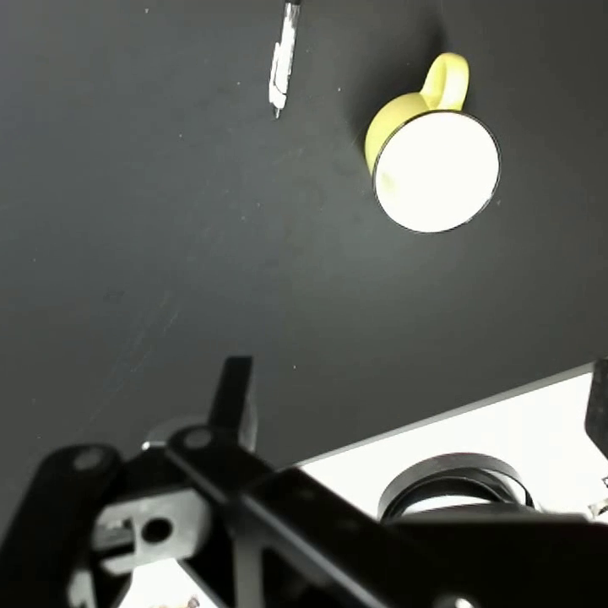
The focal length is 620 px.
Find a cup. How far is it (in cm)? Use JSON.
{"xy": [431, 146], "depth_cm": 44.4}
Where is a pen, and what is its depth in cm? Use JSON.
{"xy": [285, 47], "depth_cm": 48.9}
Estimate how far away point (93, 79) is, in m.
0.49
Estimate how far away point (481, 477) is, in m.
0.73
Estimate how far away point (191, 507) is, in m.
0.11
